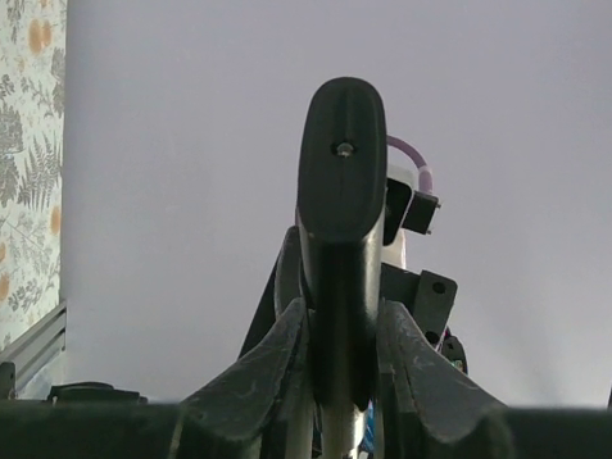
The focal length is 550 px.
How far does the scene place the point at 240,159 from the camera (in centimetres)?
84.6

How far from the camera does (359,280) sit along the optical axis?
91 mm

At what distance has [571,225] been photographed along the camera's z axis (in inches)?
35.52

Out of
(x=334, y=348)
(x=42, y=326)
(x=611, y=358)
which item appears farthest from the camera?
(x=611, y=358)

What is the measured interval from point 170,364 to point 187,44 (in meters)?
0.485

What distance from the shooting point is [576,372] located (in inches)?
37.20

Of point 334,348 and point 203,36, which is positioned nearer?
point 334,348

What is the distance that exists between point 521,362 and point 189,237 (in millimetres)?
602

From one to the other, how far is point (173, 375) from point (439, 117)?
58.4cm

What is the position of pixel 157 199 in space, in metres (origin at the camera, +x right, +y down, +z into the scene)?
(-0.218, -0.044, 0.841)

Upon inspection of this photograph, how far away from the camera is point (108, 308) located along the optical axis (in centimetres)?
85.7

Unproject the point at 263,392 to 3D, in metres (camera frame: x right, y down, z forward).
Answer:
(-0.006, 0.024, 0.081)

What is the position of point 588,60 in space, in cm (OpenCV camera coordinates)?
(46.3, -27.7, 86.5)

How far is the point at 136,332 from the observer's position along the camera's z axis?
2.846 feet

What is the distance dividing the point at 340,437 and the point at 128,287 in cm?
77.3

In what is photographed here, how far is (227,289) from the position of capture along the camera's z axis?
873 millimetres

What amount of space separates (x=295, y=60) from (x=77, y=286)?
46.6cm

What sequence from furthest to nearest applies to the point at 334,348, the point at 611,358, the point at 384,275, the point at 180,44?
the point at 611,358
the point at 180,44
the point at 384,275
the point at 334,348

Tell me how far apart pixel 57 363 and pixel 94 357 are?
2.24 inches

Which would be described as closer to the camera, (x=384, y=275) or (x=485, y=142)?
(x=384, y=275)

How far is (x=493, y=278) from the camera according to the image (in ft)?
2.981

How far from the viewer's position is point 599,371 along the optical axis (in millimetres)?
947

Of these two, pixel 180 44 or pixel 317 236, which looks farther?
pixel 180 44
